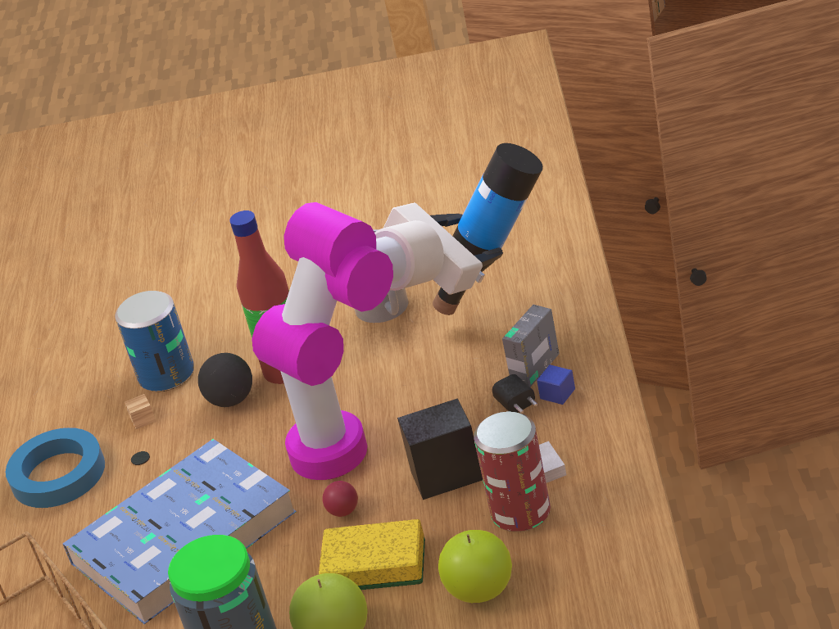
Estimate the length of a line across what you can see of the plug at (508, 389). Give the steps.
True size ≈ 4.4 cm
Opposite edges: (499, 380), (526, 406)
Size in pixels = √((526 - 499)² + (406 - 380)²) = 37 px
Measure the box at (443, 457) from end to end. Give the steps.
True size ≈ 9.7 cm
Opposite edges: (427, 407), (454, 489)
Size in pixels = √((454 - 427)² + (489 - 407)²) = 86 px
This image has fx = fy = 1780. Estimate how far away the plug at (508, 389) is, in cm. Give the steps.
Depth = focal length · true size / size in pixels = 1780 · 4.4 / 37 = 211.7 cm
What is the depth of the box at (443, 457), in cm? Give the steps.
Depth = focal length · true size / size in pixels = 1780 · 9.7 / 86 = 200.8 cm
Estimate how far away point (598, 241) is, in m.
2.33
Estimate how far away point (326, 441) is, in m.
2.04
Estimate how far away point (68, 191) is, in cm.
268.5
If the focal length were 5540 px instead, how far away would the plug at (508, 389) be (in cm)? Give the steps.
Depth = focal length · true size / size in pixels = 5540 · 4.4 / 37 = 658.8 cm
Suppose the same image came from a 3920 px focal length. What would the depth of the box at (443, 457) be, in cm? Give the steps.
Depth = focal length · true size / size in pixels = 3920 · 9.7 / 86 = 442.1 cm
